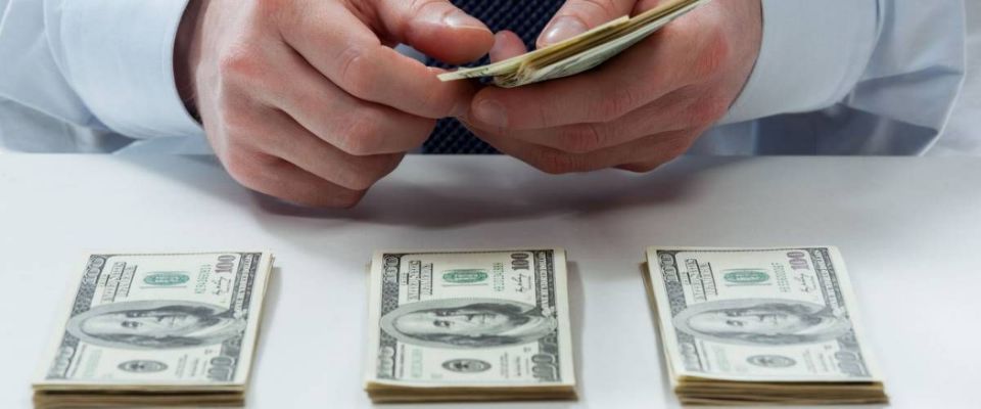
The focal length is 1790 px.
Tell me by how much the surface at (33, 73) is farther from the camera than the stack of hundred dollar bills near (469, 326). In centimetres, please. Digits only.
17
How far is the hundred dollar bill near (157, 325) from me, looking through this camera? In centimetres, please. Digits only.
60
How far is the stack of hundred dollar bills near (469, 326) away from the hundred dollar bill near (157, 325)? In centimetres, please. Digits only.
10
Checking: how far is the surface at (245, 50) from my camera right now? In centimetres, please. Digits only.
63
How far would I have to move to get from the surface at (245, 50) to the surface at (43, 8) in a straight line? In centimetres, please. Digits only.
16
For this image, is the surface at (429, 37) less than 100 cm away from the camera? Answer yes or no.
yes
How far from the camera would you say the surface at (43, 8) is? In centimetres, please. Digits only.
75
